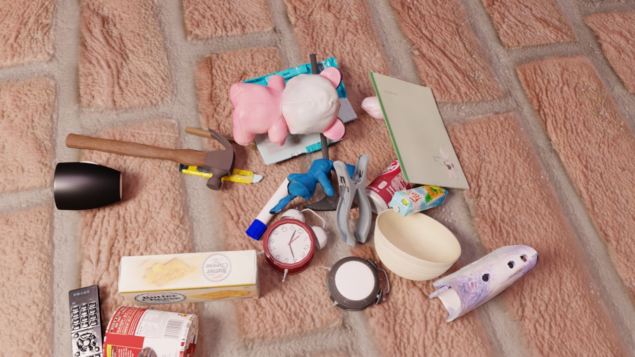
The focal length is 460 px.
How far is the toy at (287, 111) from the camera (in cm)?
84.7
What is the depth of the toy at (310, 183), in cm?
81.0
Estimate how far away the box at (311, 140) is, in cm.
92.8
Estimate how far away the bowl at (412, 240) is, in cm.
79.1
